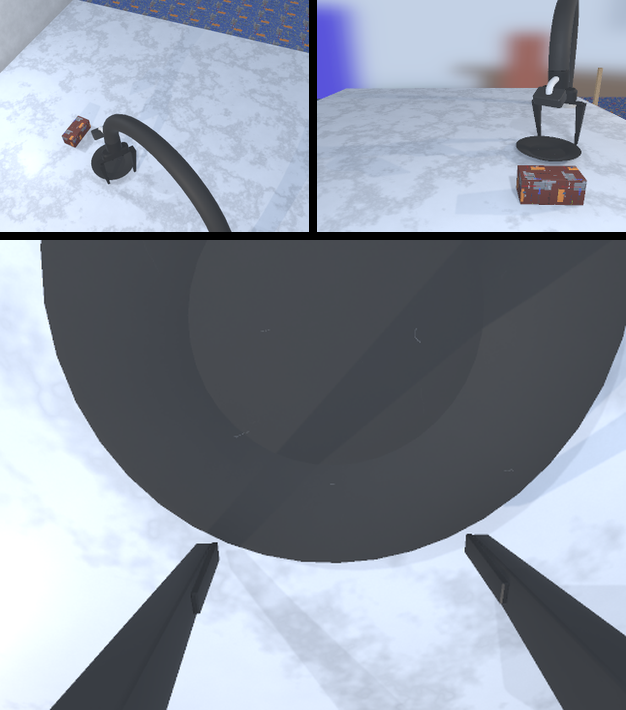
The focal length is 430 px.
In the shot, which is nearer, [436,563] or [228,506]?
[228,506]

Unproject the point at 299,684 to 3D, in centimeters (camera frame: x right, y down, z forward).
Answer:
(-0.6, 10.0, 20.9)

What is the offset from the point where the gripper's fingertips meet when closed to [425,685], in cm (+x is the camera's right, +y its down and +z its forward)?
(4.4, 7.6, 5.6)

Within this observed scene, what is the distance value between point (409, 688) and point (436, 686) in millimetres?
14

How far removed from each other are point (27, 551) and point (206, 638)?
80 millimetres

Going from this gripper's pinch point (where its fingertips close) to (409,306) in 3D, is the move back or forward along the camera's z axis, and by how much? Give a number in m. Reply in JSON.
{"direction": "back", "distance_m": 0.035}

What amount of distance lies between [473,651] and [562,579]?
2.05 inches

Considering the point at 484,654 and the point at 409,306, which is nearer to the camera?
the point at 409,306

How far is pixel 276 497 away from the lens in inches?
5.63

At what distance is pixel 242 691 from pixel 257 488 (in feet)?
0.406

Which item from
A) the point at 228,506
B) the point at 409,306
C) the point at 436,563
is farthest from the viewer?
the point at 436,563

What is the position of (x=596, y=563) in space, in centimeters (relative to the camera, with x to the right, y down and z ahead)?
(11.2, 3.5, 17.2)

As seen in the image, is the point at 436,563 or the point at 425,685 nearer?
the point at 436,563

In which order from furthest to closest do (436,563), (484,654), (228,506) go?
(484,654), (436,563), (228,506)

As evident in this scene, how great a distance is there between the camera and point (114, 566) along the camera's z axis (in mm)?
171

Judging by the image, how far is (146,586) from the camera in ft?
0.579

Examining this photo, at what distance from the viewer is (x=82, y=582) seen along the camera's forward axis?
0.175m

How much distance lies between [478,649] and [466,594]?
3.6 cm

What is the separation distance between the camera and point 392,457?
14.2 cm

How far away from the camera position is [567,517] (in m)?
0.160

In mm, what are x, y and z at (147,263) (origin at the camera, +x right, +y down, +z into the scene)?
(-41, -53, 109)

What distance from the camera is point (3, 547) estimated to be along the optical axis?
0.544ft

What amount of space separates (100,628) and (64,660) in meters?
0.030

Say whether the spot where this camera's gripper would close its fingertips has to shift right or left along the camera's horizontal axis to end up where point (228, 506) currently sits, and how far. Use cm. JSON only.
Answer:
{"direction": "left", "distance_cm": 3.8}

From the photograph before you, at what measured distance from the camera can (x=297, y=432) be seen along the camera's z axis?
13.8 centimetres

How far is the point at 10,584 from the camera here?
17.6 cm

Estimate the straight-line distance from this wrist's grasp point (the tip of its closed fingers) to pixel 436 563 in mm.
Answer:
43
